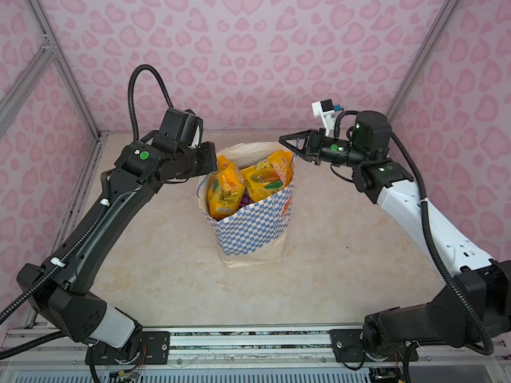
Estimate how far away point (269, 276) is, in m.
0.866
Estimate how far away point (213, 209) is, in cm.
80.3
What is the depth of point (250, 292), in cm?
84.0
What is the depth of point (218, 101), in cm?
114.9
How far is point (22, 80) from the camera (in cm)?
80.9
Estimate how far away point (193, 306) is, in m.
0.815
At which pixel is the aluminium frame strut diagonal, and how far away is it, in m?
(6, 101), 0.750 m
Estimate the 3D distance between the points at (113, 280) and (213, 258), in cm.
28.8
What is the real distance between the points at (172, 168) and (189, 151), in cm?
10.1
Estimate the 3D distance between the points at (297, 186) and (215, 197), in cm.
38.5
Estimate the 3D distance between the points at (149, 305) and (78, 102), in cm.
74.7
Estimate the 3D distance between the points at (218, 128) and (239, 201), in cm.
51.3
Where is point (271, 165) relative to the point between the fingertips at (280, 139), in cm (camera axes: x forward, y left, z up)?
14.1, -0.1, -6.7
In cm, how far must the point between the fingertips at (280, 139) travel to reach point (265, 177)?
15.8
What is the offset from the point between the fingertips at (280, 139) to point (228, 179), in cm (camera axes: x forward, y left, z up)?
3.2, 12.3, -9.8
